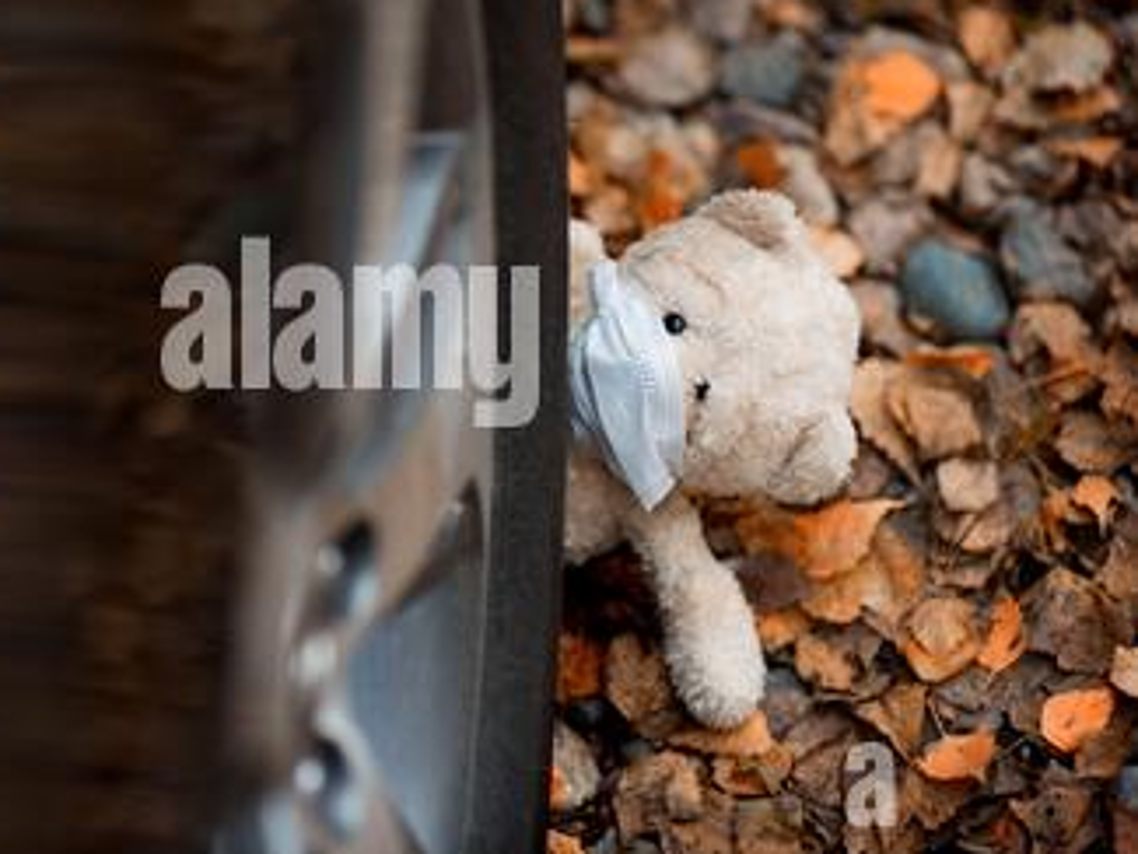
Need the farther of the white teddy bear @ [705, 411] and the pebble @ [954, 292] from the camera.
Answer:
the pebble
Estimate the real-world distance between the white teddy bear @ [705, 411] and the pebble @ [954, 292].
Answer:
252 millimeters
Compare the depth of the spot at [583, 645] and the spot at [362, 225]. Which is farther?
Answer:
the spot at [583, 645]
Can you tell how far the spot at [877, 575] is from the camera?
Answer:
1263 millimeters
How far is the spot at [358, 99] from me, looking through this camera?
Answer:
997 millimeters
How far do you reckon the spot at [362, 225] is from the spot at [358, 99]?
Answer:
45 millimeters
